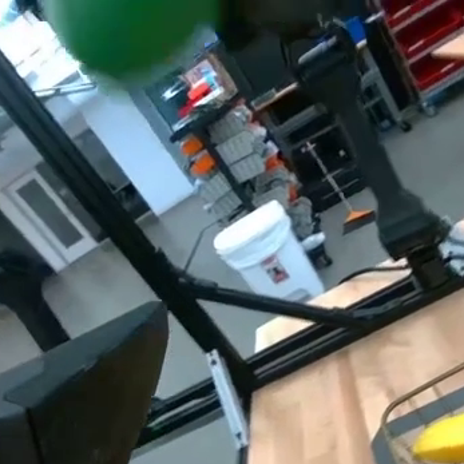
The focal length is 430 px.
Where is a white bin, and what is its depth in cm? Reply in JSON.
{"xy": [257, 245], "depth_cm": 233.2}
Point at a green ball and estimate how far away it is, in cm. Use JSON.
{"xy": [123, 35], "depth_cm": 15.7}
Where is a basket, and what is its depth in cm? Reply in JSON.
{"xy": [461, 389], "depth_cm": 51.7}
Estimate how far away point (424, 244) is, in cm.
65.3
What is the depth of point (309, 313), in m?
0.682
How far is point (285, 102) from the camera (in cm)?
413.5
